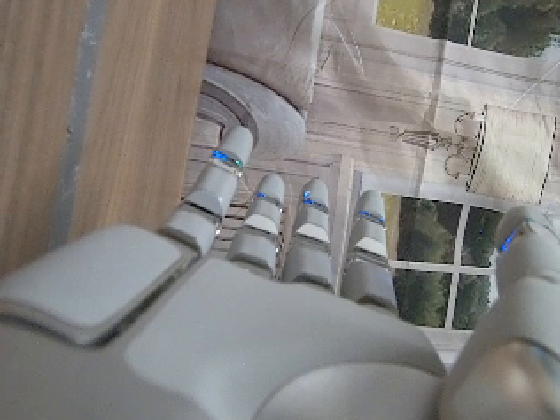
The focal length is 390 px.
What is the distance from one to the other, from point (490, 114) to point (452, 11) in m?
0.129

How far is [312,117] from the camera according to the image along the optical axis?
49.1 centimetres

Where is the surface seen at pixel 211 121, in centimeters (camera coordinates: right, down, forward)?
(-7.7, -9.9, 48.6)

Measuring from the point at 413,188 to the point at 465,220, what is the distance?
0.288ft

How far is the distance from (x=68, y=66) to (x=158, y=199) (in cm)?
19.8

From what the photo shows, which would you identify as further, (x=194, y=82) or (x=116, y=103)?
(x=194, y=82)

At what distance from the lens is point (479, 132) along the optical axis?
0.478m

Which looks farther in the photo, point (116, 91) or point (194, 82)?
point (194, 82)

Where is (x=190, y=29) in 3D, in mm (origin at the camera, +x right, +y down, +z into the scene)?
(-80, -156, 377)

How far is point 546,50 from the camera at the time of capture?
0.453 meters

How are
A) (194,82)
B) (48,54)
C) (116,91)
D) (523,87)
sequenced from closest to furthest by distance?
(48,54) < (116,91) < (194,82) < (523,87)

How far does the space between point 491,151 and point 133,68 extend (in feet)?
1.410

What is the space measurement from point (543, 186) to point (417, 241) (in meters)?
0.189

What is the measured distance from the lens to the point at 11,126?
0.167 m

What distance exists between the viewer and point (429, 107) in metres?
0.477

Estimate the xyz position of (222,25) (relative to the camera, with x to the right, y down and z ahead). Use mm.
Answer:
(-64, -201, 471)

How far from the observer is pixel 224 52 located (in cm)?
47.5

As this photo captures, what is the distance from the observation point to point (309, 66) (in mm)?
479

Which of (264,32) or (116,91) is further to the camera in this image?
(264,32)

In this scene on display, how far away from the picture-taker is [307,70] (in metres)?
0.480

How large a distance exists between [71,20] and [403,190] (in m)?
0.410

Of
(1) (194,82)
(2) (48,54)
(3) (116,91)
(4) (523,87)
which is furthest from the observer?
(4) (523,87)

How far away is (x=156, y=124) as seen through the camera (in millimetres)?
334
